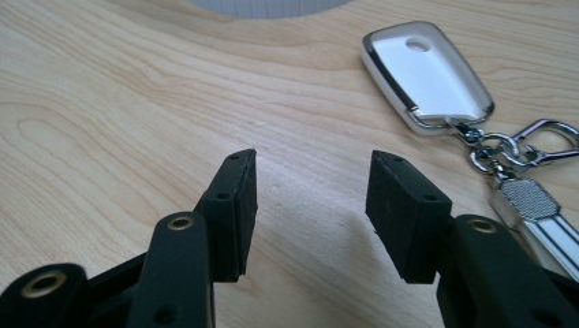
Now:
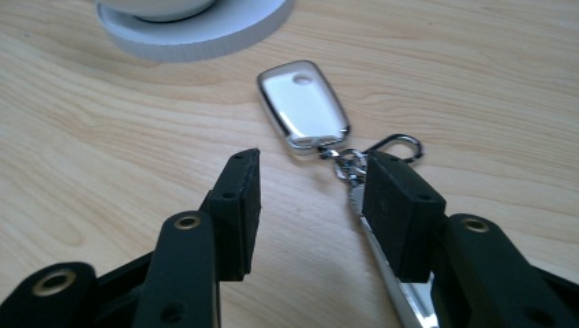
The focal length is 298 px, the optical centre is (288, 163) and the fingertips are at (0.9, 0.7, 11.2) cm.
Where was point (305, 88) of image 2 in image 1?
[422, 55]
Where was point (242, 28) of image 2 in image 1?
out of view
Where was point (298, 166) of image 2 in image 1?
[418, 149]
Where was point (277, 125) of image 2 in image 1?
[396, 97]
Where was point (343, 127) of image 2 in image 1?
[485, 106]
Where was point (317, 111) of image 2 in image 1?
[442, 84]
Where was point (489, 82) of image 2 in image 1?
out of view
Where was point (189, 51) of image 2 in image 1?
[273, 5]
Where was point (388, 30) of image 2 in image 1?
out of view
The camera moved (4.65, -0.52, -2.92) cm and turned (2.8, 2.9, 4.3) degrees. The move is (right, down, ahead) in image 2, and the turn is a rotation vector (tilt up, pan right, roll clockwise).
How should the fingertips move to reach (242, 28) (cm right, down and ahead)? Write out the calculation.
In image 1: out of view, so can't triangulate
Depth ≈ 21.7 cm
Right of the camera = (x - centre x) · depth / focal length = (242 - 288) · 21.7 / 298 = -3.3 cm
Down from the camera = (y - centre y) · depth / focal length = (28 - 163) · 21.7 / 298 = -9.8 cm
Offset = (right, down, depth) - fingertips = (-3.3, -9.8, 21.7) - (0.9, 0.7, 11.2) = (-4.2, -10.5, 10.5) cm
Between the fingers? no
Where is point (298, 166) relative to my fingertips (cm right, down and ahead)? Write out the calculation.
In image 1: (418, 149)
Lens distortion: small
Corrected for the turn = (418, 149) rotated by (-2.8, -2.9, -4.3) degrees = (399, 155)
Parallax in x = 399 - 298 = 101 px
Pixels from centre = 399 - 288 = 111 px
Depth = (focal length · move right - pixels from centre · move ahead) / parallax = (298 · 4.65 - 111 · (-2.92)) / 101 = (1385.7 - (-324.12)) / 101 = 1709.82 / 101 = 16.9 cm
Right of the camera = (x - centre x) · depth / focal length = (298 - 288) · 16.9 / 298 = 0.6 cm
Down from the camera = (y - centre y) · depth / focal length = (166 - 163) · 16.9 / 298 = 0.2 cm
Offset = (right, down, depth) - fingertips = (0.6, 0.2, 16.9) - (0.9, 0.7, 11.2) = (-0.3, -0.5, 5.7) cm
Between the fingers? no
